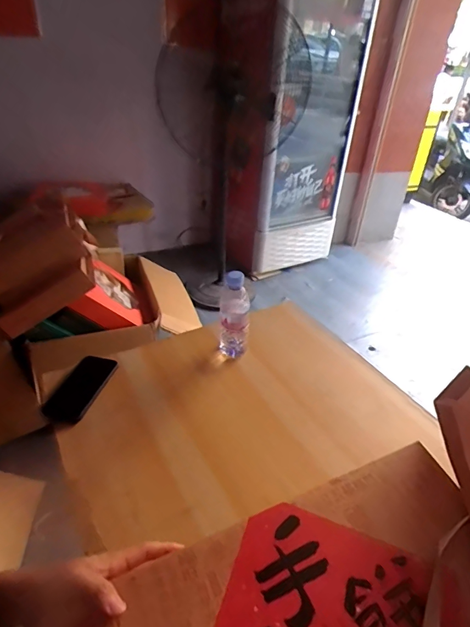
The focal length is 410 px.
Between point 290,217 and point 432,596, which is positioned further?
point 290,217

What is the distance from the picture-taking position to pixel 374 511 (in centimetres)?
48.7

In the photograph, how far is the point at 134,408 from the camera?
0.741 m

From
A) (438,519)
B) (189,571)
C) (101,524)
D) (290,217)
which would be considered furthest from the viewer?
(290,217)

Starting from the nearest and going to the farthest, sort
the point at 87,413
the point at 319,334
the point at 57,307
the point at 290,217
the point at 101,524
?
the point at 101,524
the point at 87,413
the point at 319,334
the point at 57,307
the point at 290,217

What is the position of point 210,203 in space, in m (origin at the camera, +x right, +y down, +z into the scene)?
(-0.167, -0.755, 2.842)

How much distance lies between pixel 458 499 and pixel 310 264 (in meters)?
2.472

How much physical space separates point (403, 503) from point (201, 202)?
8.423ft

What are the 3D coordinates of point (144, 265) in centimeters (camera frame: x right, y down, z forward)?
(-40.1, -21.2, 182.8)

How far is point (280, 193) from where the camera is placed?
2.495 metres

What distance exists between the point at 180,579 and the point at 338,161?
261.6 centimetres

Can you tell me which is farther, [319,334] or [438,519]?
[319,334]

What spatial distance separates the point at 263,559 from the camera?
437 mm

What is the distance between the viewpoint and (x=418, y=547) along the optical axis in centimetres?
45.8

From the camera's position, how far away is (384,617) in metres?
0.410

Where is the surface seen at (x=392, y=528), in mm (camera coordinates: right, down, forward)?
(179, 246, 473)

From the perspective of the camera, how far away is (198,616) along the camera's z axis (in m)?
0.394

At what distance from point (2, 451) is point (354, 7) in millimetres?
2656

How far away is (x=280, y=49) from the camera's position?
2003 mm

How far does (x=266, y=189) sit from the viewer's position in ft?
7.981

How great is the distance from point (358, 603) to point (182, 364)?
0.515 m

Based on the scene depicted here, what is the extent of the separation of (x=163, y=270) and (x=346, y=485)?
149.2cm
